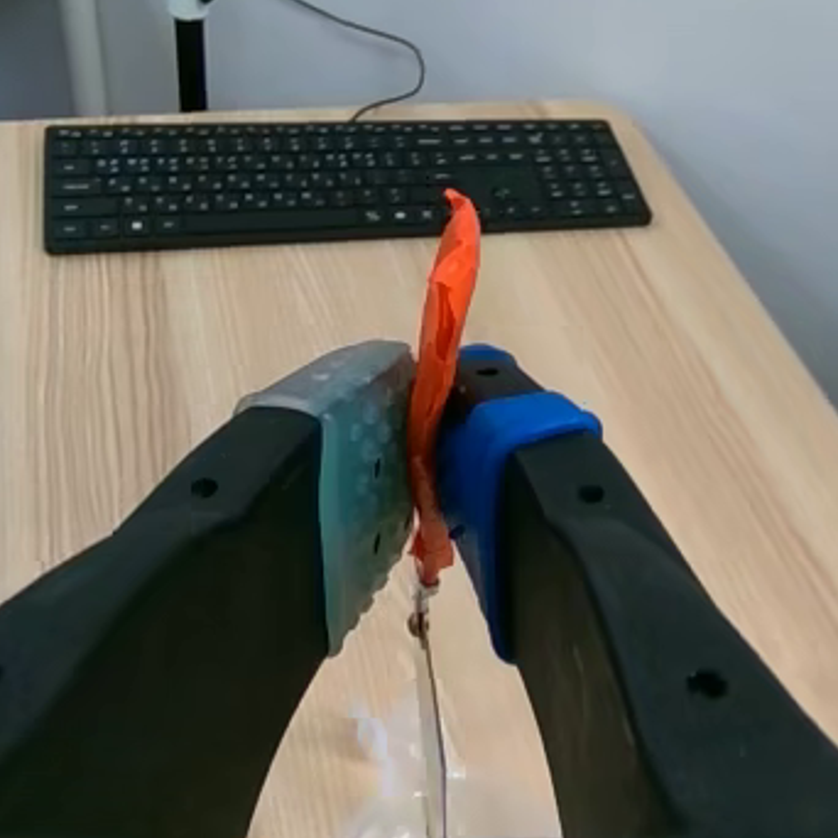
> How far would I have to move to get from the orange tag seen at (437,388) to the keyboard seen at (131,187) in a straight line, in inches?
Best guess: 22.8 in.
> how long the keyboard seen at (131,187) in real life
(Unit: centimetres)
Approximately 41.8 cm.
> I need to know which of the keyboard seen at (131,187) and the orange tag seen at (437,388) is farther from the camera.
The keyboard is further away.
